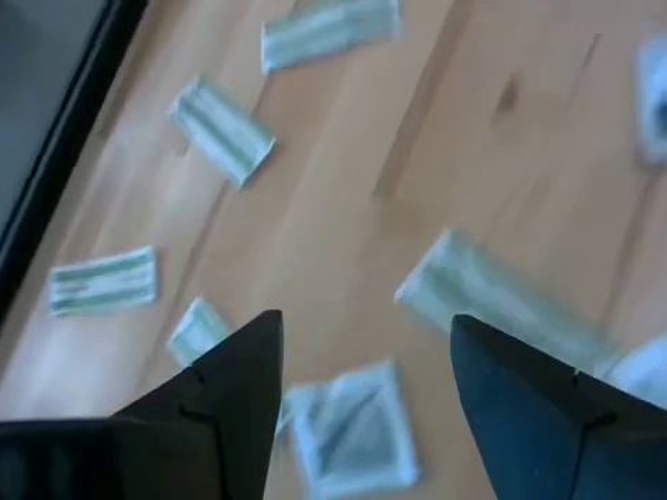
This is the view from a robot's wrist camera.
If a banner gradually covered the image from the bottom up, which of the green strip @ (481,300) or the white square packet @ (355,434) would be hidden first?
the white square packet
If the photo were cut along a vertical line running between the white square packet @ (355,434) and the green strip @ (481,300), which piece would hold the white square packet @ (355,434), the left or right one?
left
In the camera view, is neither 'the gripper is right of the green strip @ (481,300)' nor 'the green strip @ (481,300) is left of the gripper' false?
no
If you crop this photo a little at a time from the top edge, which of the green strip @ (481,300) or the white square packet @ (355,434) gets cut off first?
the green strip
